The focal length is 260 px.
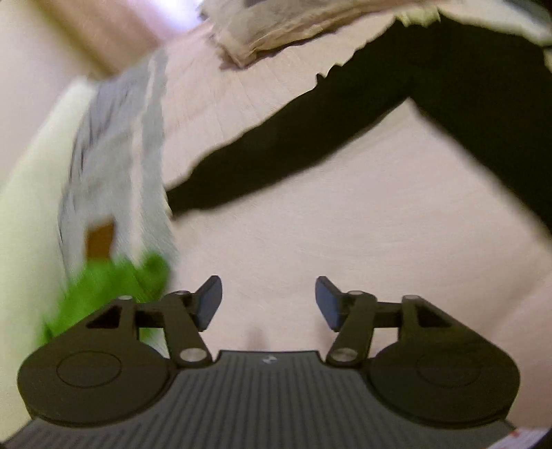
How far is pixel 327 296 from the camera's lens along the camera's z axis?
11.8cm

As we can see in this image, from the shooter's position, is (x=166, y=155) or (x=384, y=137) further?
(x=166, y=155)

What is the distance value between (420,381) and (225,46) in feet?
2.164

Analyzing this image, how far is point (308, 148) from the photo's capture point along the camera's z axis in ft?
1.069

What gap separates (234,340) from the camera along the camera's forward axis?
257mm

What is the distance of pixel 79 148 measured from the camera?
0.670 metres

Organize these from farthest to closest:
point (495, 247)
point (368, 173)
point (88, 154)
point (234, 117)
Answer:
point (88, 154), point (234, 117), point (368, 173), point (495, 247)

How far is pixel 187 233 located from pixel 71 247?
0.408 metres

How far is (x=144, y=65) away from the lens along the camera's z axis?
934 millimetres

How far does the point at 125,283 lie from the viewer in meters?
0.296

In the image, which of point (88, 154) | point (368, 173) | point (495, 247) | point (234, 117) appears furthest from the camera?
point (88, 154)

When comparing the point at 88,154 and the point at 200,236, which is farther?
the point at 88,154

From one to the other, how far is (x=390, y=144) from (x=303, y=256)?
182 millimetres

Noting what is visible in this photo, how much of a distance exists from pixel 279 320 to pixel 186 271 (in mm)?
149

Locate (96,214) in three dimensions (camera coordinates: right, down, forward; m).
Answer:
(-0.430, -0.027, 0.505)

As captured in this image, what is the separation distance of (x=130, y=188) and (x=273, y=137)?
34.9cm

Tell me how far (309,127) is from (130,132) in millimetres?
566

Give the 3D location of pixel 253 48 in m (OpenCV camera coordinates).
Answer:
(-0.054, -0.408, 0.487)

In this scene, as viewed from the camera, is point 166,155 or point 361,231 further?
point 166,155

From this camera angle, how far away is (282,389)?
5.1 cm

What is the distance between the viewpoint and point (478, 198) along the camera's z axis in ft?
0.733

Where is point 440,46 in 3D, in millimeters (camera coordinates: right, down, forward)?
(300, -328, 310)

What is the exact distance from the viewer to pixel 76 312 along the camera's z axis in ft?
0.813
